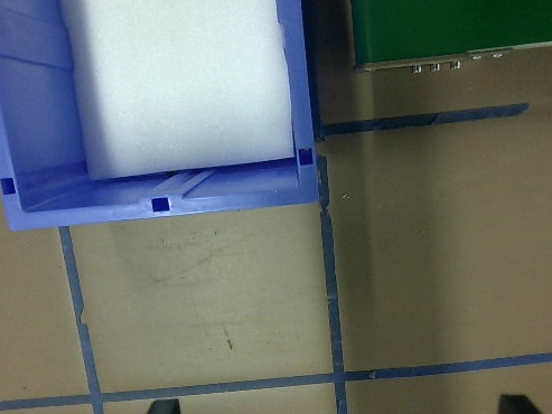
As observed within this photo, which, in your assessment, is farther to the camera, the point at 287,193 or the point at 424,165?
the point at 424,165

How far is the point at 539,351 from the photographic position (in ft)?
1.589

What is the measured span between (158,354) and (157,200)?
9.09 inches

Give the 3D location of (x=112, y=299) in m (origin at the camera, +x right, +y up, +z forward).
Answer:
(-0.156, -0.088, 0.499)

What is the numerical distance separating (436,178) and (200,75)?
22.1cm

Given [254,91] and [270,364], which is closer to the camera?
[254,91]

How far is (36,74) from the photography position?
1.232ft

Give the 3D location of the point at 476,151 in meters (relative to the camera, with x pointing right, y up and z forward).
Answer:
(0.177, 0.049, 0.452)

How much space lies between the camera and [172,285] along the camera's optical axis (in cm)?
49.3

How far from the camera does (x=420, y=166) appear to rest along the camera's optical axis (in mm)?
458

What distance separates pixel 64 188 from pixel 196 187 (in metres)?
0.106

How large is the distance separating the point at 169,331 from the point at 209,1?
0.983 ft

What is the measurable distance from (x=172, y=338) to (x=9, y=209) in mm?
216

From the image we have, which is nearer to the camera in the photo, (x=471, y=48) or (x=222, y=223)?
(x=471, y=48)

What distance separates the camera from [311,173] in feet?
1.079

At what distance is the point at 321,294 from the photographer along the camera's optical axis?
1.594ft

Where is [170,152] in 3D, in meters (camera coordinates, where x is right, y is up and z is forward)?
(-0.087, 0.045, 0.434)

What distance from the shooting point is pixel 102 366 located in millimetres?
513

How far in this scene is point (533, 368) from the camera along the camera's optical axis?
488 millimetres

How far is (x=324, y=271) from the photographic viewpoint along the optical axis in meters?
0.481

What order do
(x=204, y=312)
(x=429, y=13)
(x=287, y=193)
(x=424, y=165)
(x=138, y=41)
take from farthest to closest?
1. (x=204, y=312)
2. (x=424, y=165)
3. (x=138, y=41)
4. (x=429, y=13)
5. (x=287, y=193)

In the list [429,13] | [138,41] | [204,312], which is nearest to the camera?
[429,13]

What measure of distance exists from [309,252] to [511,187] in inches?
7.49
